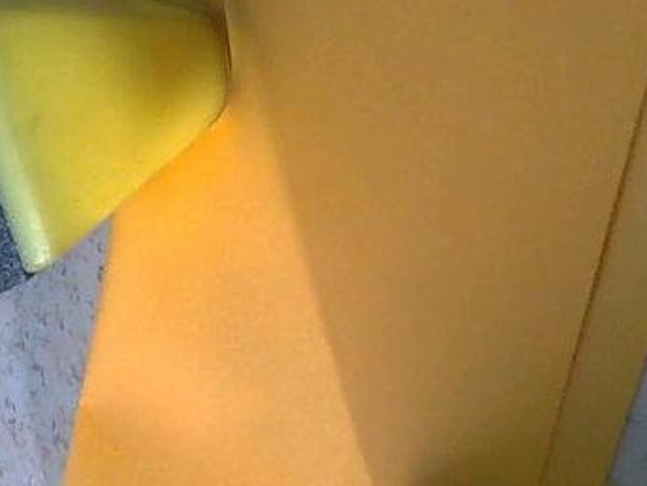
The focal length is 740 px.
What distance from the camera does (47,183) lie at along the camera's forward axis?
0.306ft

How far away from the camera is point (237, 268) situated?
11.5cm

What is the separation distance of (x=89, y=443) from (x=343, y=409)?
74 millimetres

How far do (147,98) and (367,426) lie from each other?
0.170 feet

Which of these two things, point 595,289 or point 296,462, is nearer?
point 595,289

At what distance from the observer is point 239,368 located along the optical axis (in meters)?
0.116

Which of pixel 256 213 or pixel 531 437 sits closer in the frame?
pixel 531 437

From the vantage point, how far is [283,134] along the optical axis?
0.106 m

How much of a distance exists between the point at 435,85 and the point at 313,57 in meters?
0.022

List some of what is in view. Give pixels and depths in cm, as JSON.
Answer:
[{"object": "paper", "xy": [420, 185], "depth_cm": 8.8}]

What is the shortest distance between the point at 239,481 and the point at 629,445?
6.6 cm

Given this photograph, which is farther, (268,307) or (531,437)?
(268,307)

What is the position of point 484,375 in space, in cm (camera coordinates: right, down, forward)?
(1.9, 1.5, 8.3)

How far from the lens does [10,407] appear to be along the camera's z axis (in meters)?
0.194

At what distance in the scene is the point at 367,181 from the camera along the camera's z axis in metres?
0.095

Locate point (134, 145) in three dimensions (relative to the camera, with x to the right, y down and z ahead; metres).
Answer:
(-0.025, -0.013, 0.100)

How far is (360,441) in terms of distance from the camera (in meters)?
0.098

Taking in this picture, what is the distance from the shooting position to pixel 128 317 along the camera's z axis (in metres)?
0.138
